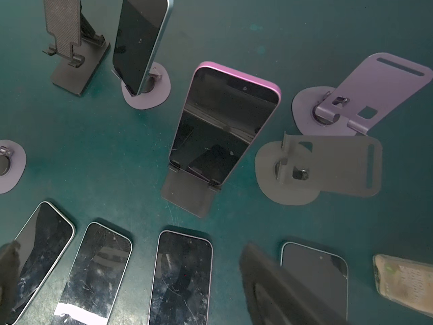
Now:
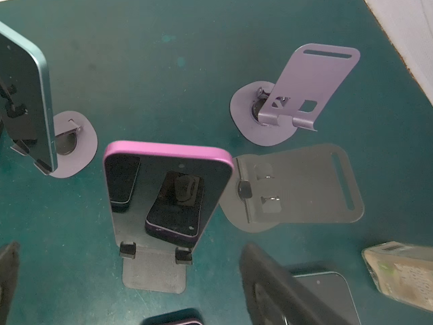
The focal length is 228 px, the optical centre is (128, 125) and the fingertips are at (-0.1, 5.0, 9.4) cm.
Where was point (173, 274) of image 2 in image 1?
[200, 203]
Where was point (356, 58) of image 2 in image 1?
[428, 78]
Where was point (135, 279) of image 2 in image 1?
[170, 194]
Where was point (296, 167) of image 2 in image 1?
[333, 149]
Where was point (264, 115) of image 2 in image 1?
[322, 110]
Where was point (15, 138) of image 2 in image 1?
[115, 65]
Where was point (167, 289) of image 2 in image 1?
[192, 211]
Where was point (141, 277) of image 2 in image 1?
[175, 195]
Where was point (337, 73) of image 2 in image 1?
[404, 88]
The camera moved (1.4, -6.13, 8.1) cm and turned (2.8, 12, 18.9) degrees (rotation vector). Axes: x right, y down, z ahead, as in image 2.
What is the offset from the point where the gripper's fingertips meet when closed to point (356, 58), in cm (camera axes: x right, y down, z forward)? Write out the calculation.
In image 1: (428, 78)
Lens distortion: small
With the camera's turn undone = (428, 78) rotated by (-2.8, -12, -18.9) degrees = (301, 29)
Parallax in x = 301 − 356 = -55 px
Pixels from centre = 301 − 128 = 173 px
Depth = (focal length × move right − pixels from centre × move ahead) / parallax = (228 × 1.4 − 173 × 8.1) / (-55) = (319.2 − 1401.3) / (-55) = -1082.1 / (-55) = 19.7 cm
Right of the camera ≈ 19.7 cm
Down from the camera ≈ -5.4 cm
From the fingertips = (right, down, depth) − fingertips = (19.7, -5.4, 19.7) − (-0.1, 5.0, 9.4) = (19.8, -10.4, 10.3) cm
Between the fingers? no
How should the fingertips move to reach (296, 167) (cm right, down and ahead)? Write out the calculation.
In image 1: (333, 149)
Lens distortion: small
With the camera's turn undone = (333, 149) rotated by (-2.8, -12, -18.9) degrees = (259, 105)
Parallax in y = 105 − 167 = -62 px
Pixels from centre = 105 − 125 = -20 px
Depth = (focal length × move down − pixels from centre × move ahead) / parallax = (228 × (-6.13) − (-20) × 8.1) / (-62) = (-1397.64 − (-162)) / (-62) = -1235.64 / (-62) = 19.9 cm
Right of the camera ≈ 14.6 cm
Down from the camera ≈ 3.5 cm
From the fingertips = (right, down, depth) − fingertips = (14.6, 3.5, 19.9) − (-0.1, 5.0, 9.4) = (14.7, -1.5, 10.5) cm
Between the fingers? no
